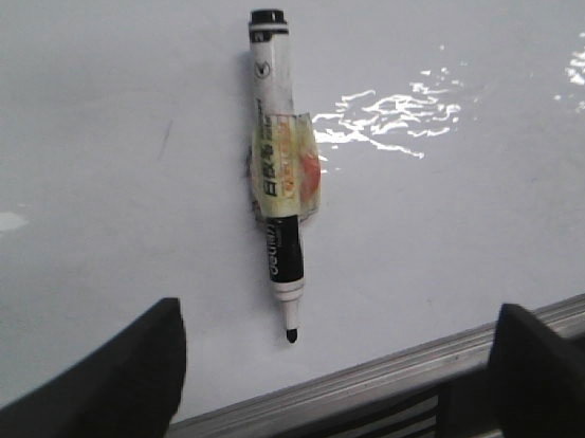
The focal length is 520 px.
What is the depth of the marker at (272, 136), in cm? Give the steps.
True size ≈ 13.4 cm
Edges: (263, 9), (289, 340)
Apparent size = √((289 − 263)² + (340 − 9)²) = 332 px
Depth = focal length × true size / apparent size = 520 × 13.4 / 332 = 21.0 cm
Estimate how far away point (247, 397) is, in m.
0.240
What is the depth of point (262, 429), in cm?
24.1
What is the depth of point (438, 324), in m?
0.251
